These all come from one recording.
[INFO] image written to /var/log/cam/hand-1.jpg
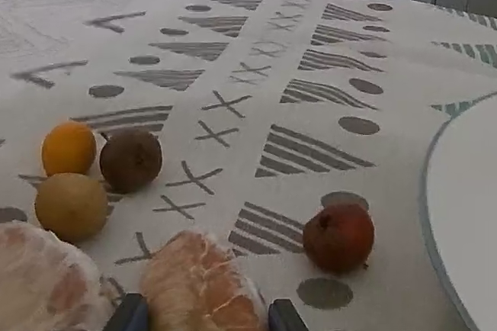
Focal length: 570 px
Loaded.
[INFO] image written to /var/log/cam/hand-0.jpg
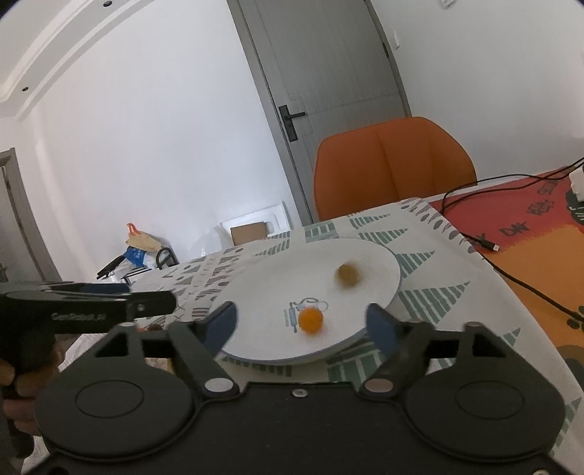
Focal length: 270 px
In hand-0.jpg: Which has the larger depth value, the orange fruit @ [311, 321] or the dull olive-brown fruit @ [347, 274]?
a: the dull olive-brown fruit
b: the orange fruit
a: the dull olive-brown fruit
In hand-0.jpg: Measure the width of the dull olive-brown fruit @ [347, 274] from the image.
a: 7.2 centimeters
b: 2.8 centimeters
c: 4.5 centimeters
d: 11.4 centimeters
b: 2.8 centimeters
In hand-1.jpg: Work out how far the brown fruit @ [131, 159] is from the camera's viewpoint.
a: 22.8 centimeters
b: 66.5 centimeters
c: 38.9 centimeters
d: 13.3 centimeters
a: 22.8 centimeters
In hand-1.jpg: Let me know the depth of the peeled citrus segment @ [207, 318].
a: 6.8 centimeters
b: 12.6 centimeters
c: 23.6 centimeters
b: 12.6 centimeters
